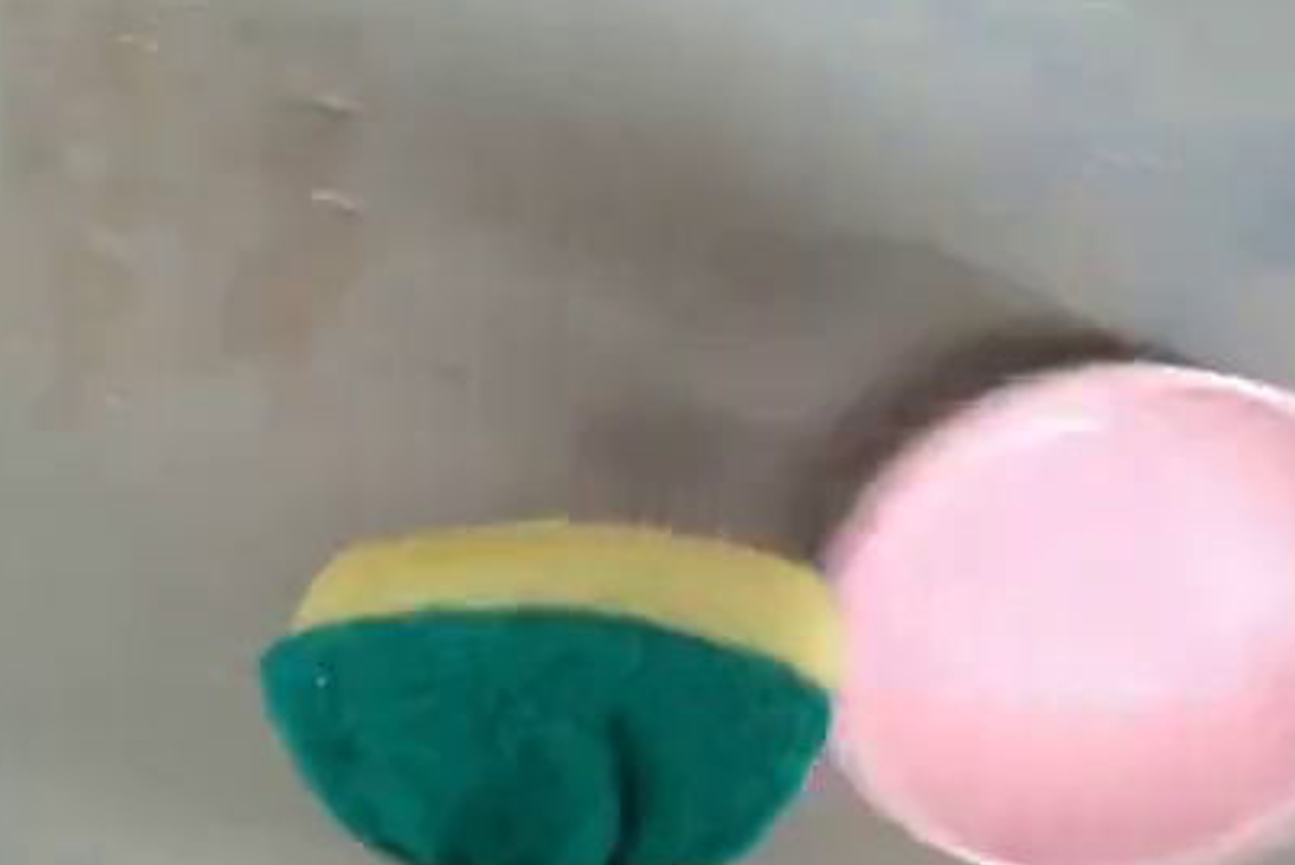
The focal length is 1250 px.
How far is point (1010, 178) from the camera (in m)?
0.295
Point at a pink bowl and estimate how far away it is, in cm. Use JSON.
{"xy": [1135, 612], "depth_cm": 32.6}
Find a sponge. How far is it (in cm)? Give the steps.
Position in the image: (547, 718)
Edge pixels: (281, 726), (824, 726)
Apparent span = 824 − 281 = 543 px
Physical span ≈ 6.2 cm
Depth = focal length × physical span ÷ apparent span = 1250 × 6.2 ÷ 543 = 14.3 cm
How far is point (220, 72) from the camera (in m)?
0.298
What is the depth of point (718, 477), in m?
0.333
